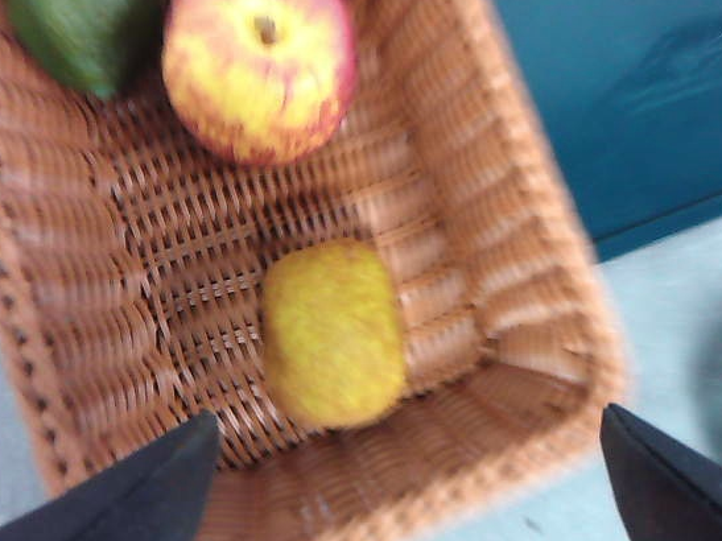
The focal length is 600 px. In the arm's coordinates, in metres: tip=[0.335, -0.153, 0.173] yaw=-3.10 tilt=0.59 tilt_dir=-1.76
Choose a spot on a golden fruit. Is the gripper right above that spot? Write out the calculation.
Golden fruit: pixel (333, 337)
Going straight down, the gripper lands at: (376, 419)
Offset right in the picture ≈ -0.017 m
Offset up in the picture ≈ 0.029 m
Picture right, in the arm's axes = (cos(yaw), sin(yaw)) = (cos(-3.10), sin(-3.10)) = (-0.999, -0.042)
Picture up, in the arm's axes = (-sin(yaw), cos(yaw)) = (0.042, -0.999)
Move = offset right × picture right + offset up × picture up = -0.017 × (-0.999, -0.042) + 0.029 × (0.042, -0.999) = (0.018, -0.028) m
Goal = tip + move = (0.335, -0.153) + (0.018, -0.028) = (0.353, -0.181) m
Length of the move = √(0.018² + (-0.028)²) = 0.033 m
Lined up (within 0.02 m)? 0.033 ≥ 0.02, so no
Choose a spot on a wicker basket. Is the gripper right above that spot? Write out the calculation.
Wicker basket: pixel (508, 294)
Going straight down, the gripper lands at: (376, 419)
Offset right in the picture ≈ 0.057 m
Offset up in the picture ≈ 0.051 m
Picture right, in the arm's axes = (cos(yaw), sin(yaw)) = (cos(-3.10), sin(-3.10)) = (-0.999, -0.042)
Picture up, in the arm's axes = (-sin(yaw), cos(yaw)) = (0.042, -0.999)
Move = offset right × picture right + offset up × picture up = 0.057 × (-0.999, -0.042) + 0.051 × (0.042, -0.999) = (-0.055, -0.053) m
Goal = tip + move = (0.335, -0.153) + (-0.055, -0.053) = (0.280, -0.206) m
Length of the move = √((-0.055)² + (-0.053)²) = 0.076 m
Lined up (within 0.02 m)? 0.076 ≥ 0.02, so no
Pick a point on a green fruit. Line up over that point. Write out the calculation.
Green fruit: pixel (73, 17)
Going straight down, the gripper lands at: (376, 419)
Offset right in the picture ≈ -0.110 m
Offset up in the picture ≈ 0.140 m
Picture right, in the arm's axes = (cos(yaw), sin(yaw)) = (cos(-3.10), sin(-3.10)) = (-0.999, -0.042)
Picture up, in the arm's axes = (-sin(yaw), cos(yaw)) = (0.042, -0.999)
Move = offset right × picture right + offset up × picture up = -0.110 × (-0.999, -0.042) + 0.140 × (0.042, -0.999) = (0.116, -0.135) m
Goal = tip + move = (0.335, -0.153) + (0.116, -0.135) = (0.451, -0.288) m
Length of the move = √(0.116² + (-0.135)²) = 0.178 m
Lined up to begin with (within 0.02 m)? 0.178 ≥ 0.02, so no
